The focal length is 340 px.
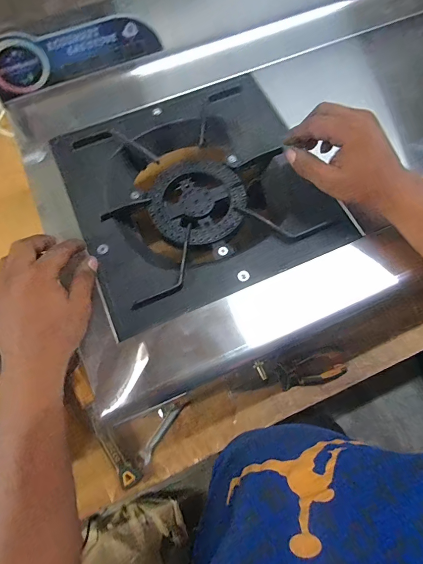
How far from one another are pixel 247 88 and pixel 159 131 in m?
0.138

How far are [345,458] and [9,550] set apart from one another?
0.291m

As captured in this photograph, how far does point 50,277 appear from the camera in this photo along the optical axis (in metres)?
0.307

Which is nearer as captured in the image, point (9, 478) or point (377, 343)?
point (9, 478)

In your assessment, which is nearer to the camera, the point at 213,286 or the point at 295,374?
the point at 213,286

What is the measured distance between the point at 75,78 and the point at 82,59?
29 mm

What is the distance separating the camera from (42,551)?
29.5 centimetres

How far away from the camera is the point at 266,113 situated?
463 mm

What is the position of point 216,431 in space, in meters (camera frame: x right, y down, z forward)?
(0.008, 0.264, 0.597)

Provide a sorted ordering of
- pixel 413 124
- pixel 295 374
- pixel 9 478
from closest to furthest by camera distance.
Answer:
pixel 9 478 < pixel 295 374 < pixel 413 124

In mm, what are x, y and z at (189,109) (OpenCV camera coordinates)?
(-31, -240, 473)

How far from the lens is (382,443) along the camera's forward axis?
4.216 feet

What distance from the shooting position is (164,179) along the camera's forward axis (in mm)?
470

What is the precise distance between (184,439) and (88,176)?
0.451 m

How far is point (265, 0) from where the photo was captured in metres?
0.965

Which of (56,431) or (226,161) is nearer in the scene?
(56,431)

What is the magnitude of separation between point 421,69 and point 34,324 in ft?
2.969

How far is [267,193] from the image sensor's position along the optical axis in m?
0.447

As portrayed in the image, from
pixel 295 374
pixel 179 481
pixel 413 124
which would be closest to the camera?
pixel 295 374

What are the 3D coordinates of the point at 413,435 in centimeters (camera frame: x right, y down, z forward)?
(77.1, 58.4, 129.4)

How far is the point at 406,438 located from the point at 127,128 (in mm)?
1435

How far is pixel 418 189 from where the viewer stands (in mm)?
337

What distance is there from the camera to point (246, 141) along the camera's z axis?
0.467 m
